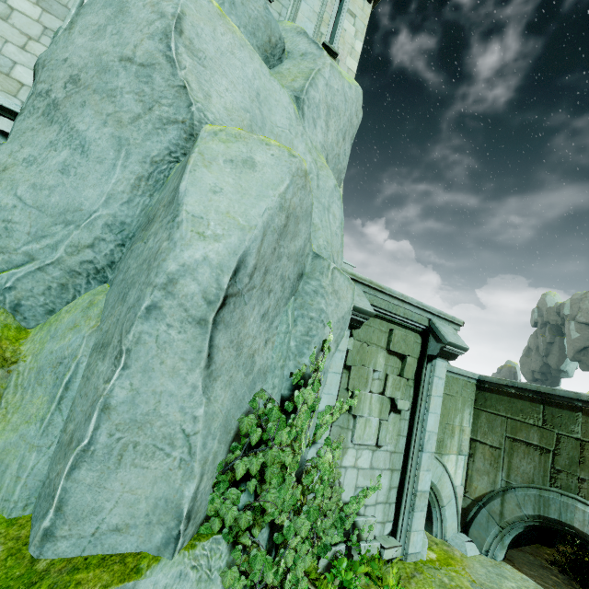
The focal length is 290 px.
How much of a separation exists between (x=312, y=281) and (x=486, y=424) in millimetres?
8769

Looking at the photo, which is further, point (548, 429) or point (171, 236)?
point (548, 429)

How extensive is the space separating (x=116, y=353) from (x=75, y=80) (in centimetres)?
366

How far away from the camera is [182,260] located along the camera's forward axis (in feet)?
7.89

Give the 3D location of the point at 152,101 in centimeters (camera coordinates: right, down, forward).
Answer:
(-172, -233, 356)

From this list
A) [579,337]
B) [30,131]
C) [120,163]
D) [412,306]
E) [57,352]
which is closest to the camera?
[57,352]

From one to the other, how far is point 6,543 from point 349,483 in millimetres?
5968

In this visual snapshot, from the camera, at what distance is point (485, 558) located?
802cm

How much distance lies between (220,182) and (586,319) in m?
48.7

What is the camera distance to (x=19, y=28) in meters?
4.34

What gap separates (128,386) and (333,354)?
2659 mm

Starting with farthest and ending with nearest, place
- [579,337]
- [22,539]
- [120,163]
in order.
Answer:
1. [579,337]
2. [120,163]
3. [22,539]

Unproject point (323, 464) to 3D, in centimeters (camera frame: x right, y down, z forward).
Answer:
(34, 198, 344)

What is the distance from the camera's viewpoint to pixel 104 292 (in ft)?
11.0

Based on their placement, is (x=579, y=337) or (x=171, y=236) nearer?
(x=171, y=236)

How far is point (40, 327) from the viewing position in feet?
11.2

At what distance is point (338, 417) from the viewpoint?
6.55 metres

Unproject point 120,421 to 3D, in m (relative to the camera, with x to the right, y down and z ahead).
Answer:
(-1.42, 1.03, 2.40)

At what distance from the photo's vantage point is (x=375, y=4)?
8969 mm

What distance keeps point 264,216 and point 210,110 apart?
1.99 metres

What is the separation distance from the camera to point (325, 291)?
3967 millimetres

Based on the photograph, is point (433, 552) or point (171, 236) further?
point (433, 552)

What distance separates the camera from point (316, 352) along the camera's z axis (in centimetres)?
389
